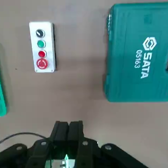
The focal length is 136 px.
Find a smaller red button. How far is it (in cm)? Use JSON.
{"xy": [42, 54], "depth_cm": 46.3}
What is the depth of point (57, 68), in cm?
56.0
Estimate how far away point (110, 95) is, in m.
0.522
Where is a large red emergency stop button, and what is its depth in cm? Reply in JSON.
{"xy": [42, 63], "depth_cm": 47.5}
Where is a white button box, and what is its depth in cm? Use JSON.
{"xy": [37, 47], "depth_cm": 46.2}
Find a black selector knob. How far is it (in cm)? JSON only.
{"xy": [40, 33], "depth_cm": 43.7}
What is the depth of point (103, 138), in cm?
69.3
